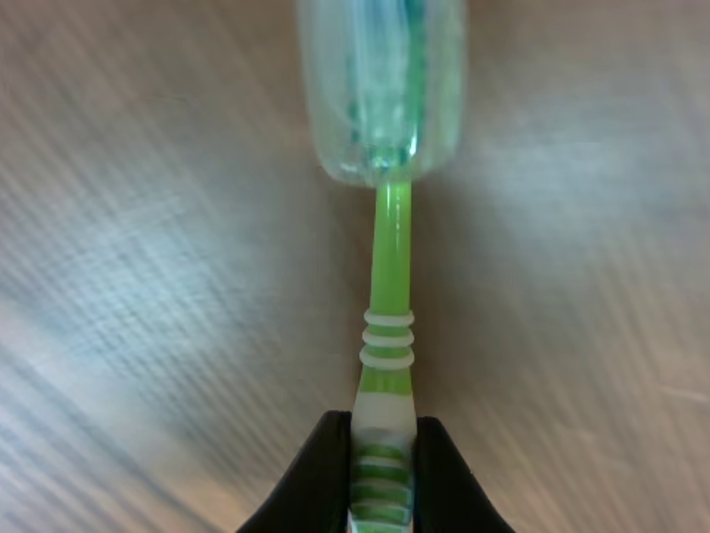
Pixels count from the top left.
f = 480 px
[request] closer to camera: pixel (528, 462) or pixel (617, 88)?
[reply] Pixel (617, 88).
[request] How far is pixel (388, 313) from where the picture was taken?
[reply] 9.0 centimeters.
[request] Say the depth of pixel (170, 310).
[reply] 10.8 centimeters.
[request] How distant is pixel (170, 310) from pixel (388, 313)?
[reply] 5.0 centimeters.
